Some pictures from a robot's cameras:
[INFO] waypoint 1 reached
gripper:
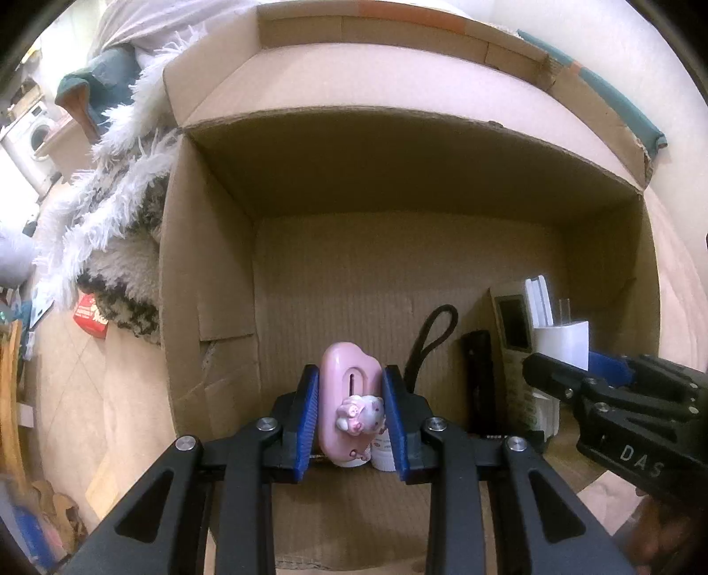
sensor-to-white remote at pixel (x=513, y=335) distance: 16.7 cm
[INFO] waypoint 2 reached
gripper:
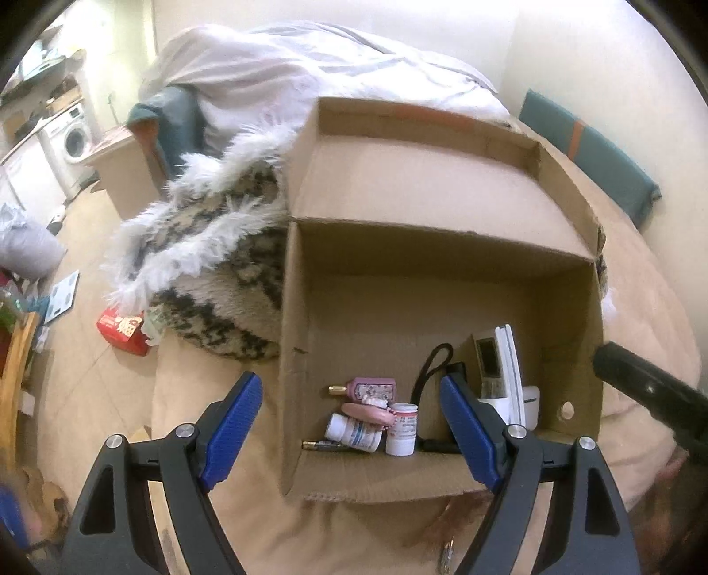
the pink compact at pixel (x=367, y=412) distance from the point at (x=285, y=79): 49.0 cm
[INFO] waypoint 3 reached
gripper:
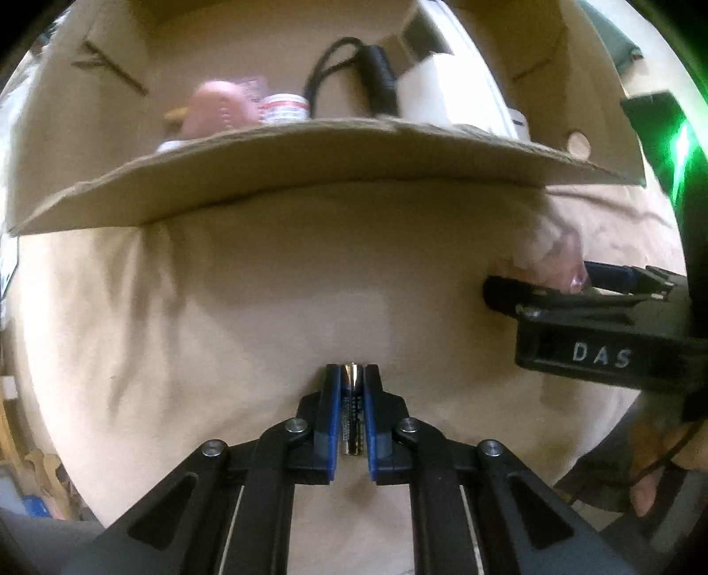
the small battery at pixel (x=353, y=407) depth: 10.3 cm
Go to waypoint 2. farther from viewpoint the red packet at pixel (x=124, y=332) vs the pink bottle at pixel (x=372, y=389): the red packet
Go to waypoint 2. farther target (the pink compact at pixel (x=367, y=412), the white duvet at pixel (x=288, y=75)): the white duvet
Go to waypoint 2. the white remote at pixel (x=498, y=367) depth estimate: 22.2 cm
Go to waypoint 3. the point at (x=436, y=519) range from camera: 4.1 cm
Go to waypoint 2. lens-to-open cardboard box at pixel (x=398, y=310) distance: 26.8 cm
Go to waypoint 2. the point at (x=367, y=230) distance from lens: 18.1 cm
